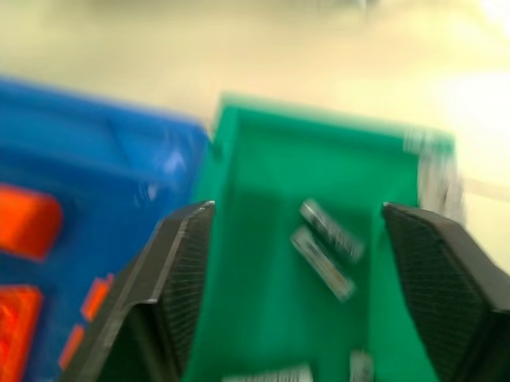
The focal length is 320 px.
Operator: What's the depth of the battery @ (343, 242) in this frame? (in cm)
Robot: Looking through the camera, the battery @ (343, 242) is about 20.4 cm away.
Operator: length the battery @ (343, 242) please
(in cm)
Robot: The physical length of the battery @ (343, 242) comes to roughly 5.1 cm.
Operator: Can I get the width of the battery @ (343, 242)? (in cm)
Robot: To fit around the battery @ (343, 242), the fingers should spread 1.4 cm.
